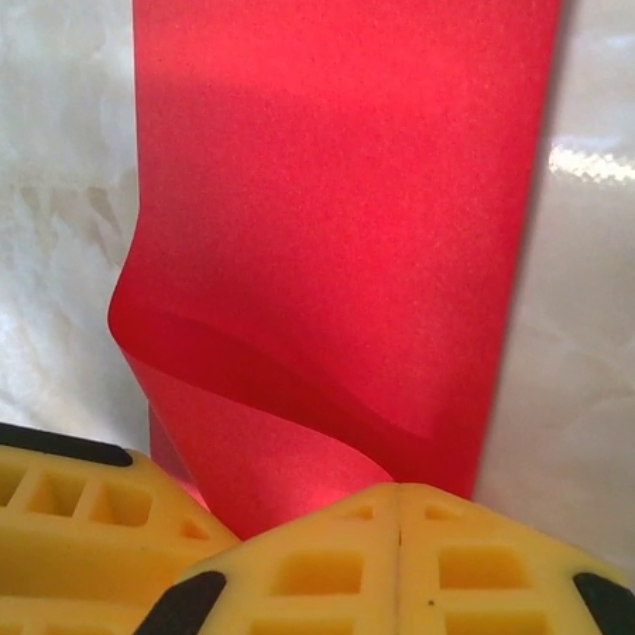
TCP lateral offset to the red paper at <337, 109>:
0.011 m to the left
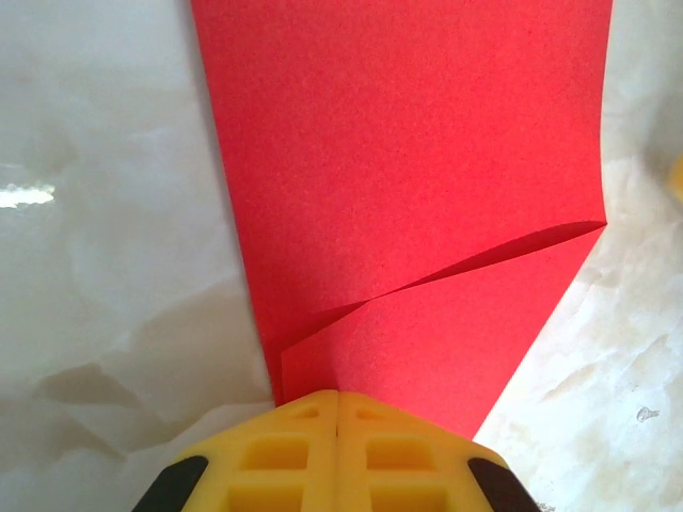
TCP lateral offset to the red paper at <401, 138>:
0.013 m to the right
